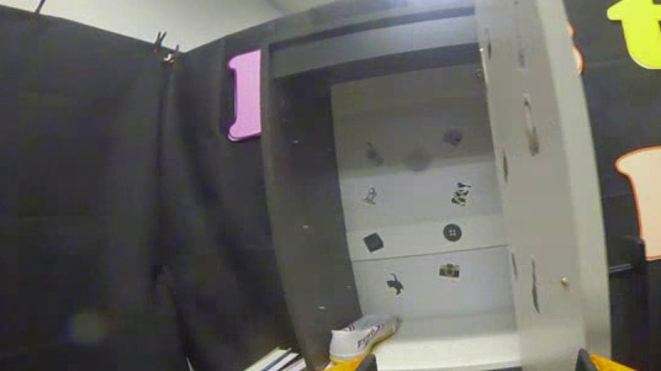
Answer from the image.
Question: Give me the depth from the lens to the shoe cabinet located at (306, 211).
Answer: Close to 27.2in.

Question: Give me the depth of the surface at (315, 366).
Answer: Close to 22.9in.

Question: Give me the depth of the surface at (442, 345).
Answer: Close to 25.5in.

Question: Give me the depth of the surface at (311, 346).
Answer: Close to 23.4in.

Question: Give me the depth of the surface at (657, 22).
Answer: Close to 28.3in.

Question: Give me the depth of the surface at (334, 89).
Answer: Close to 34.4in.

